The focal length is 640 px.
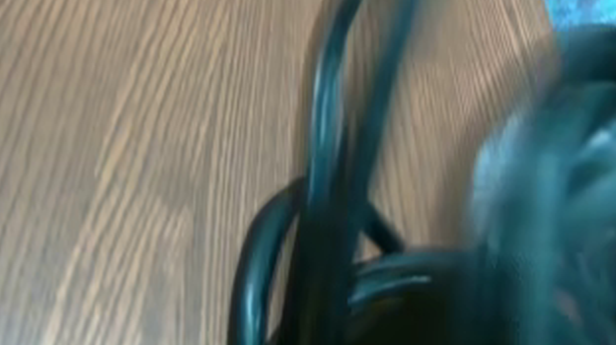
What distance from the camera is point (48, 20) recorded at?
52.8 cm

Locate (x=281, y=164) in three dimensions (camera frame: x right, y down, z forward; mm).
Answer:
(-21, -6, 498)

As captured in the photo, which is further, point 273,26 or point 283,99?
point 273,26

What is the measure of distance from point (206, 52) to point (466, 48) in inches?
10.59

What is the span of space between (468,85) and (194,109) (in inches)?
10.59

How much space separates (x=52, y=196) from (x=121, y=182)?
0.05m

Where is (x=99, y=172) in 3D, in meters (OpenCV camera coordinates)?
(-0.148, 0.000, 0.451)

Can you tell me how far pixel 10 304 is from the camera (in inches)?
14.87

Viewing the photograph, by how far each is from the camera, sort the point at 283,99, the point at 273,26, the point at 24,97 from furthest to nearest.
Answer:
1. the point at 273,26
2. the point at 283,99
3. the point at 24,97

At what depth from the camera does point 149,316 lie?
397 millimetres

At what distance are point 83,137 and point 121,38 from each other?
0.11 m

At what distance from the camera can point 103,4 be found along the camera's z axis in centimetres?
55.6

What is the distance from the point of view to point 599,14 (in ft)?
3.19

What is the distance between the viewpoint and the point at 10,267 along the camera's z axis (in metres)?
0.39

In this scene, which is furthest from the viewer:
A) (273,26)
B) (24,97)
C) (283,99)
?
(273,26)

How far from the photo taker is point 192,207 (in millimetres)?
454

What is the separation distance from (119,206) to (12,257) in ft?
0.25

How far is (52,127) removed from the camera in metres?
0.46

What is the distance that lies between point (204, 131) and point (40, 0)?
192 mm

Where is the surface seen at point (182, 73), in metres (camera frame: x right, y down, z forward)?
(-0.105, -0.082, 0.530)

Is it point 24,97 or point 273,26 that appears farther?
point 273,26

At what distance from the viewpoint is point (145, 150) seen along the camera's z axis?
472 millimetres
